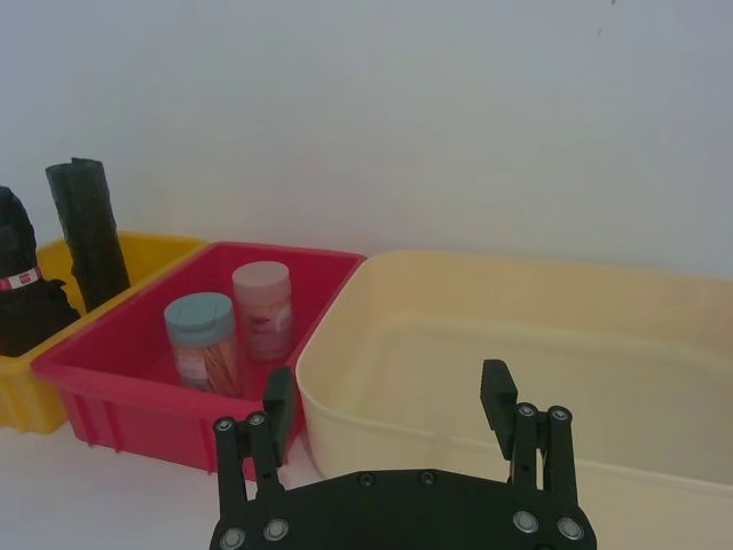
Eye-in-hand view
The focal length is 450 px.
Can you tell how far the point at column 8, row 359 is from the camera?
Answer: 30.7 centimeters from the camera.
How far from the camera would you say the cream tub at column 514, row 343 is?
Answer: Its depth is about 44.6 centimeters.
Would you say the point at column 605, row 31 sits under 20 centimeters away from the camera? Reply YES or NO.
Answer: NO
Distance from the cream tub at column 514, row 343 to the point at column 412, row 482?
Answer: About 36.2 centimeters, straight-line.
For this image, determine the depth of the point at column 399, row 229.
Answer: 53.3 centimeters, roughly.
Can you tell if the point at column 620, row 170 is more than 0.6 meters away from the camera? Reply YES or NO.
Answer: NO
